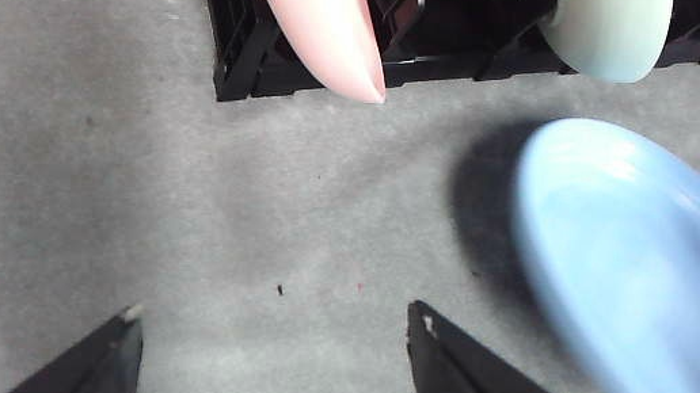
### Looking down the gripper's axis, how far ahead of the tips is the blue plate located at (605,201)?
roughly 236 millimeters

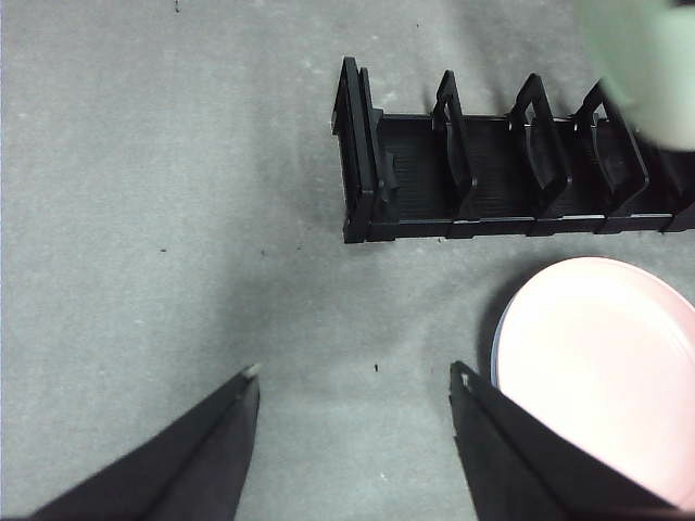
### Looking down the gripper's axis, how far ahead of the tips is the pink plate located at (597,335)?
roughly 247 millimeters

